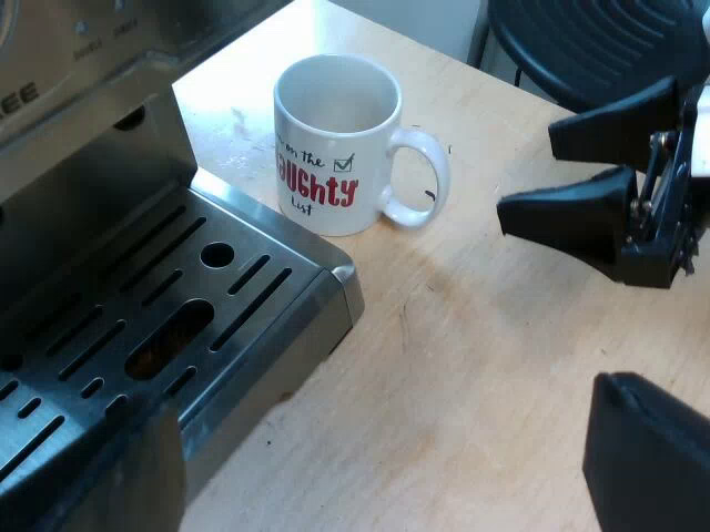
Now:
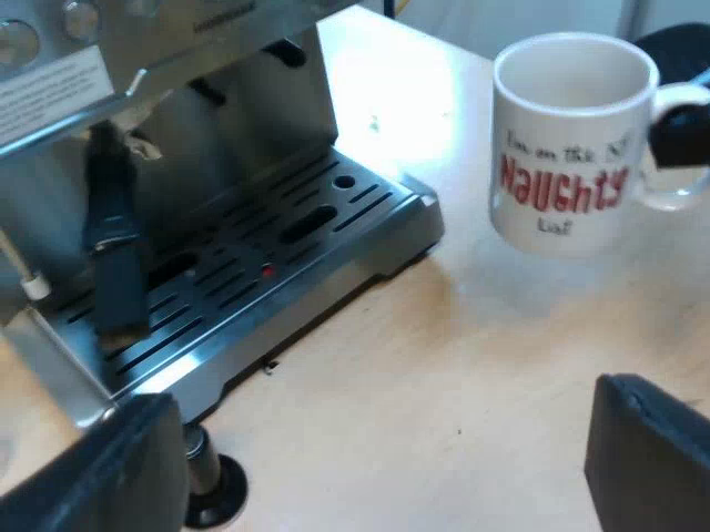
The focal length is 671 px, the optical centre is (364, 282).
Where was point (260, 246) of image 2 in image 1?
[98, 390]
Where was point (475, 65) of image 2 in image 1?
[359, 32]
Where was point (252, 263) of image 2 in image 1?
[88, 425]
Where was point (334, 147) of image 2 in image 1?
[193, 192]
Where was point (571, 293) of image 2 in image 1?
[534, 378]
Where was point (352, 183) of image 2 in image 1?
[229, 257]
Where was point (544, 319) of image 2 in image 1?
[507, 426]
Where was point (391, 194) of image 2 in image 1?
[289, 272]
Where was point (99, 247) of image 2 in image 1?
out of view
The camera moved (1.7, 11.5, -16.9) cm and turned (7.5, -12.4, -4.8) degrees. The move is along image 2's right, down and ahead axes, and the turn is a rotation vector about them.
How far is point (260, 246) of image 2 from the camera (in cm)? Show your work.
Same point in image 1: (98, 390)
Lens distortion: small
Corrected for the turn = (98, 390) rotated by (-7.5, 12.4, 4.8) degrees = (239, 457)
Shift in y = 457 − 246 = 211 px
Pixels from centre = 457 − 282 = 175 px
Depth = (focal length × move down − pixels from centre × move ahead) / shift = (671 × 11.5 − 175 × (-16.9)) / 211 = (7716.5 − (-2957.5)) / 211 = 10674 / 211 = 50.6 cm
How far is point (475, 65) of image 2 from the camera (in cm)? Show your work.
Same point in image 1: (359, 32)
Lens distortion: small
Corrected for the turn = (359, 32) rotated by (-7.5, 12.4, 4.8) degrees = (521, 130)
Shift in y = 130 − 65 = 65 px
Pixels from centre = 130 − 282 = -152 px
Depth = (focal length × move down − pixels from centre × move ahead) / shift = (671 × 11.5 − (-152) × (-16.9)) / 65 = (7716.5 − 2568.8) / 65 = 5147.7 / 65 = 79.2 cm
